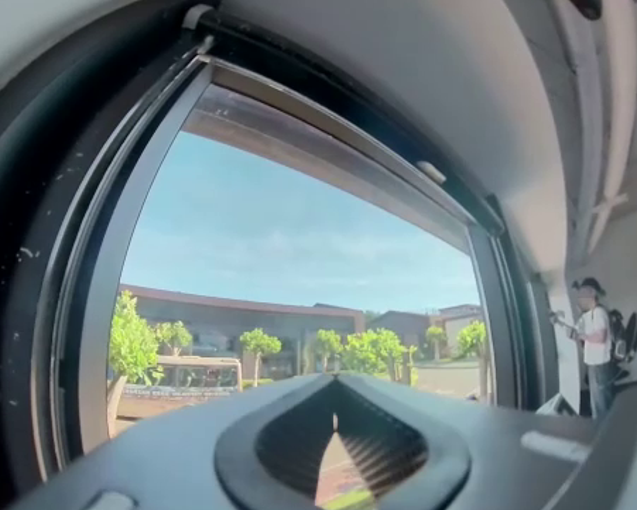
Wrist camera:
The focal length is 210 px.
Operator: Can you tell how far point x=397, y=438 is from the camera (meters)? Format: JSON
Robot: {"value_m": 0.056}
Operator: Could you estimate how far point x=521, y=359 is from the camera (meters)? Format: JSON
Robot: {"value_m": 0.368}
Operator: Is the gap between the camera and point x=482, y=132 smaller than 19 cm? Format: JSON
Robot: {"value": false}
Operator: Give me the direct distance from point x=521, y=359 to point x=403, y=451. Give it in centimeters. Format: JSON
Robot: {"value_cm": 60.5}
